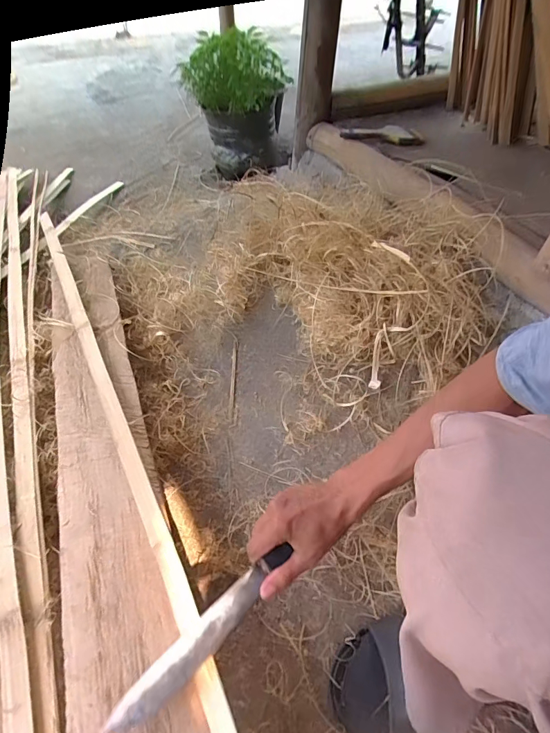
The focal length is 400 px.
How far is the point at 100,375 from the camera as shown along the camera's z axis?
0.644m

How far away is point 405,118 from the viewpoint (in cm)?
110.9

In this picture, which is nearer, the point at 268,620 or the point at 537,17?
the point at 268,620

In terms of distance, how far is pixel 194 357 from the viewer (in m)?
0.784

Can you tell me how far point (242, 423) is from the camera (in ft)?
2.288

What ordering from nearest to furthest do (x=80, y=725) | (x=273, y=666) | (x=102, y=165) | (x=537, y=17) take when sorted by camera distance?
(x=80, y=725)
(x=273, y=666)
(x=537, y=17)
(x=102, y=165)

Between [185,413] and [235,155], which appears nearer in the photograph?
[185,413]

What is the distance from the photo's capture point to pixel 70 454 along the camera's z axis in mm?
565

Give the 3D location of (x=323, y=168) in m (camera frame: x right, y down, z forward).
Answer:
(0.133, -0.545, 1.100)

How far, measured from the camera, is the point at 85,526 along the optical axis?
492 mm

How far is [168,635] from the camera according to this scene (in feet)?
1.355

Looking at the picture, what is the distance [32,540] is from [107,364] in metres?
0.273

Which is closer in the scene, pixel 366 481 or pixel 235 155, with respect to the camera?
pixel 366 481

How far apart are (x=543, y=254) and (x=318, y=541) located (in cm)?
59.0

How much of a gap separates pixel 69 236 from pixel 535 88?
1.342 meters

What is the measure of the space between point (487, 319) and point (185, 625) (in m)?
0.681

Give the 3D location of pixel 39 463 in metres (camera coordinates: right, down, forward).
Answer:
(-0.339, 0.140, 0.574)

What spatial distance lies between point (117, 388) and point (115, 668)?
367 mm

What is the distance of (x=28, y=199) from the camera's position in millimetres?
1155

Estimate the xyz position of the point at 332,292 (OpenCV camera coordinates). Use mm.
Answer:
(117, -151, 817)

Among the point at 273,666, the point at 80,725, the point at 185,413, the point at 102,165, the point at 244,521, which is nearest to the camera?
the point at 80,725

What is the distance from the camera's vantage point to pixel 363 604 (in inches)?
20.35

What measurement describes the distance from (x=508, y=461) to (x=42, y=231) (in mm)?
1133
